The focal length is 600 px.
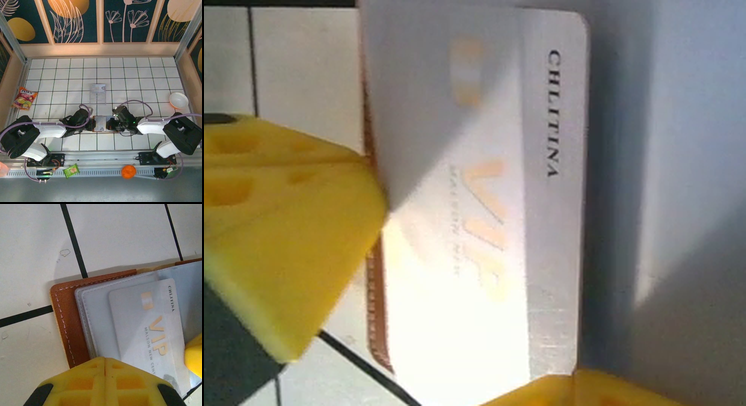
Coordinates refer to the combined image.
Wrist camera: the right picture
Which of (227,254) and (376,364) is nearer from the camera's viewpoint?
(227,254)

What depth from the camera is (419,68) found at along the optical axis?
122 millimetres

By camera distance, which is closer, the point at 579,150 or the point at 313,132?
the point at 579,150

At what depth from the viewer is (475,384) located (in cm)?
12.9

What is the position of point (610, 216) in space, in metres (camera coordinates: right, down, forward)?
(0.022, 0.002, 0.094)

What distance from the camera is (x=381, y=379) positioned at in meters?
0.17

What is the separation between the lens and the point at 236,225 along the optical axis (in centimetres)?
11.1

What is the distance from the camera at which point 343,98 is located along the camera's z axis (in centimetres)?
16.0

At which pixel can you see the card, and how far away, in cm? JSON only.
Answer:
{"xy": [514, 196], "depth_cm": 10.5}

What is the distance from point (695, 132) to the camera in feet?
0.26

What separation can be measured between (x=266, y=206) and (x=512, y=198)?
0.05 m

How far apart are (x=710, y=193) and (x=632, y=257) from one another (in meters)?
0.02

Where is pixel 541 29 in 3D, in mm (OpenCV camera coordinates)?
(11, -27, 93)

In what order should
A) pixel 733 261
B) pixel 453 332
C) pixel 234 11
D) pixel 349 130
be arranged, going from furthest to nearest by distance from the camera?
1. pixel 234 11
2. pixel 349 130
3. pixel 453 332
4. pixel 733 261

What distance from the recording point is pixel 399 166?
0.14 meters

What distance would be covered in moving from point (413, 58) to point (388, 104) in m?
0.01

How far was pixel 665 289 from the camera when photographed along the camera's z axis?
3.49 inches

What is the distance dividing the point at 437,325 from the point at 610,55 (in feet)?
0.25
